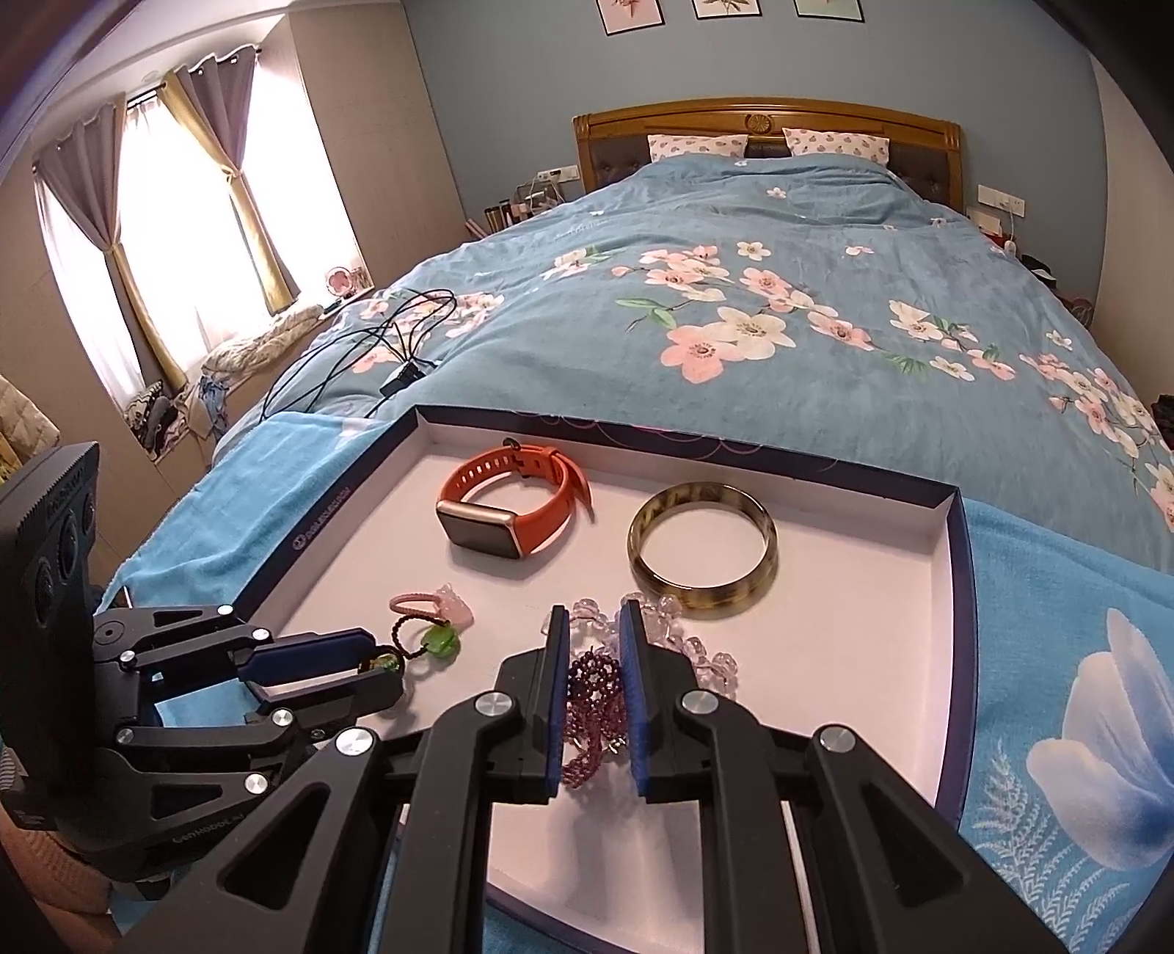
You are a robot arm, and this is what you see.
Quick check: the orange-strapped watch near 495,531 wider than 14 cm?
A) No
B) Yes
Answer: A) No
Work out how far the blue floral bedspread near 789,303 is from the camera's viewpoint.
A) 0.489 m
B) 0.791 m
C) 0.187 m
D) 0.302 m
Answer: A) 0.489 m
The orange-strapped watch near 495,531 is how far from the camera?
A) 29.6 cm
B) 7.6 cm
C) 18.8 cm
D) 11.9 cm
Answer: C) 18.8 cm
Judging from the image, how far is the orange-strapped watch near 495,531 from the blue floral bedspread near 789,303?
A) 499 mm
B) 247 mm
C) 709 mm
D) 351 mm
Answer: A) 499 mm
